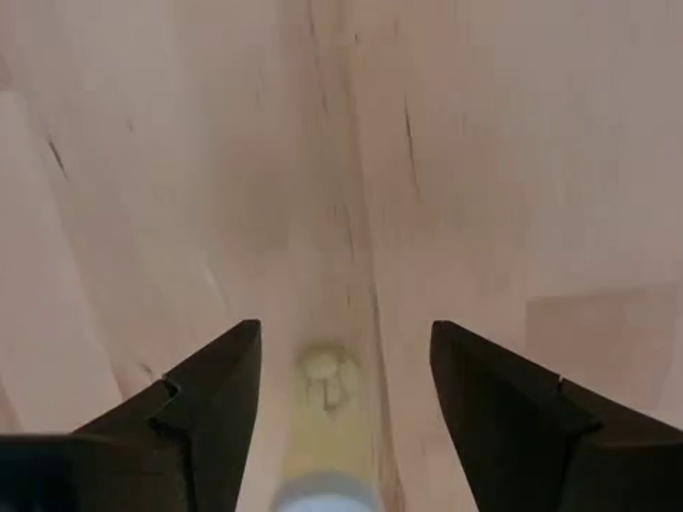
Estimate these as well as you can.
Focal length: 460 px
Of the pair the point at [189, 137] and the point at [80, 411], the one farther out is the point at [80, 411].
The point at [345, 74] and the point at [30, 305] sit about 119 mm from each other.
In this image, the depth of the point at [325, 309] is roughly 143 mm.
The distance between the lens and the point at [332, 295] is 141 mm.
